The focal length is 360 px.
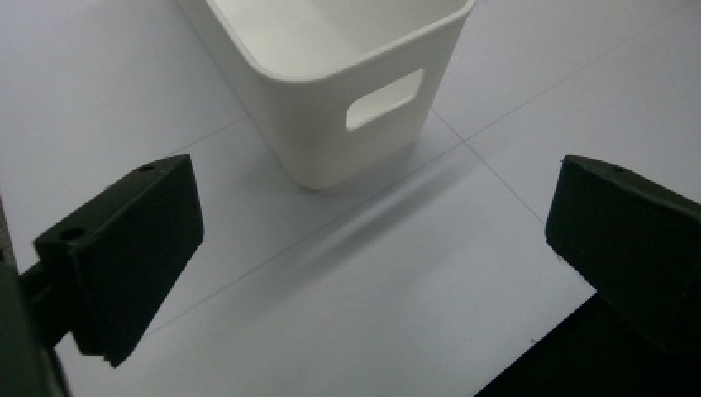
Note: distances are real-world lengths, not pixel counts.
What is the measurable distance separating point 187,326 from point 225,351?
0.076 ft

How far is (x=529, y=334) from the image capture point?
173 millimetres

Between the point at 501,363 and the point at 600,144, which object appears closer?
the point at 501,363

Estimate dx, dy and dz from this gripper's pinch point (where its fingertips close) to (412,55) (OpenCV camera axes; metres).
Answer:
(0.019, -0.051, 0.030)

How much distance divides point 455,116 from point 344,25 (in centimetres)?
11.1

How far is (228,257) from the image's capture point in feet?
0.624

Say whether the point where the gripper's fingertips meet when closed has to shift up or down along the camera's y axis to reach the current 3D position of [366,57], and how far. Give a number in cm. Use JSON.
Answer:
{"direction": "up", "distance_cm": 4.5}

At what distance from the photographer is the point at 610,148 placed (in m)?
0.221

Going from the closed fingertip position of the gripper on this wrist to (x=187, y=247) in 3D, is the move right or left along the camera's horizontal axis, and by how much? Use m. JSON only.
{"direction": "left", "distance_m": 0.044}

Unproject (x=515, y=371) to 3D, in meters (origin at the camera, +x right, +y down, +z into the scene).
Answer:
(0.077, 0.080, 0.166)

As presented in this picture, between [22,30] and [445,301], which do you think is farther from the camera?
[22,30]

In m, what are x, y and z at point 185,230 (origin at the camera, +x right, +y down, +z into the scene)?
(-0.039, 0.008, 0.086)

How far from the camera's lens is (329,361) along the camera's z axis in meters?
0.167

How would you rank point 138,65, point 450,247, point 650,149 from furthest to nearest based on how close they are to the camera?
point 138,65
point 650,149
point 450,247

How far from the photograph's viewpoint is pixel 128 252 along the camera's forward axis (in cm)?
6.5

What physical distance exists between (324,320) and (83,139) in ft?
0.619

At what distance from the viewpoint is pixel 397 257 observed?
19.0 cm

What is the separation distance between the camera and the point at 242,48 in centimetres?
12.6

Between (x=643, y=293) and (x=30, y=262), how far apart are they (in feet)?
0.833

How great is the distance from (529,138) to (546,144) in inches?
0.42

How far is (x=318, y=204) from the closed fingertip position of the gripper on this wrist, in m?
0.099

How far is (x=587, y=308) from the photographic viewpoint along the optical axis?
0.587 ft

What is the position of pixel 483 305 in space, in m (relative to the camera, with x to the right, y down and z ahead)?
(0.067, 0.053, 0.179)

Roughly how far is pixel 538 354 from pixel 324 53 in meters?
0.223

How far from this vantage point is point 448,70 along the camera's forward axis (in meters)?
0.250

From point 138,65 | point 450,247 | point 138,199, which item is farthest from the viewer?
point 138,65

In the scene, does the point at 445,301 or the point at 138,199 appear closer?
the point at 138,199
